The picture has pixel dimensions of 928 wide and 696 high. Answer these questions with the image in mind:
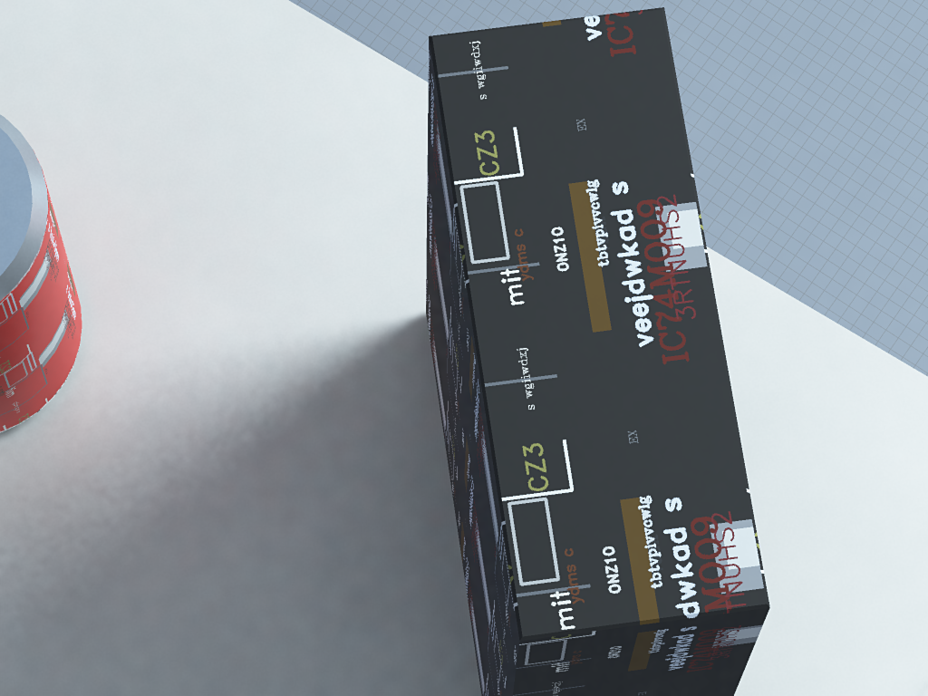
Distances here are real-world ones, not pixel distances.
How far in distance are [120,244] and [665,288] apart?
11.00 inches

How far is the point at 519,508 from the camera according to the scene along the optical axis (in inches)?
31.42

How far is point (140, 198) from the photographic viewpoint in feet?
3.447

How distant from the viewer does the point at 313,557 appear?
101.2cm

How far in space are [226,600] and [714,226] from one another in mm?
1334

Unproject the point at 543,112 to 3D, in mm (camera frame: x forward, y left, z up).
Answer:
(832, -20, 60)

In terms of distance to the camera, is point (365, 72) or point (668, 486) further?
point (365, 72)

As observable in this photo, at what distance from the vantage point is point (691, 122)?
233.4 centimetres

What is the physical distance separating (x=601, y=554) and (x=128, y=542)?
0.848 feet

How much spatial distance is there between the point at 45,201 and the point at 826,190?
4.707 feet

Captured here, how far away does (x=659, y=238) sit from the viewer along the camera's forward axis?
2.696 feet

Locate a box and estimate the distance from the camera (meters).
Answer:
(584, 367), 0.810 meters

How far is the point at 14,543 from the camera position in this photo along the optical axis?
1.013 meters

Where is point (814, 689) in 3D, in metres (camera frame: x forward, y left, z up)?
(1.001, -0.107, -0.105)

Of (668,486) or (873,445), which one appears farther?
(873,445)

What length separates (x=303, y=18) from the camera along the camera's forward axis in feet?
3.518

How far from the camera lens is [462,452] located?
0.931 m
